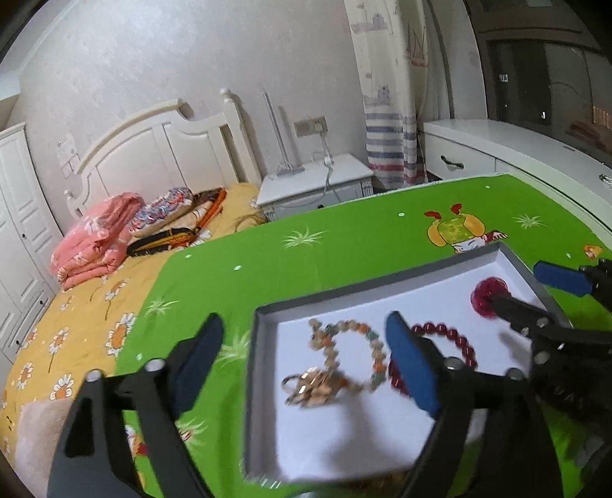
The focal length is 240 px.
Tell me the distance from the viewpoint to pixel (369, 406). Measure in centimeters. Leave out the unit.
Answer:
15.6
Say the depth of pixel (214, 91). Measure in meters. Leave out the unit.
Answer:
1.037
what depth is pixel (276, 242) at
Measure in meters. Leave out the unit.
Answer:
0.393
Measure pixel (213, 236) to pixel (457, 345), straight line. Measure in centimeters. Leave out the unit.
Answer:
90.7
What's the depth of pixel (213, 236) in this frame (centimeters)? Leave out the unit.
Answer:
90.9
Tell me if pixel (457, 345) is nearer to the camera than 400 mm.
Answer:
Yes.
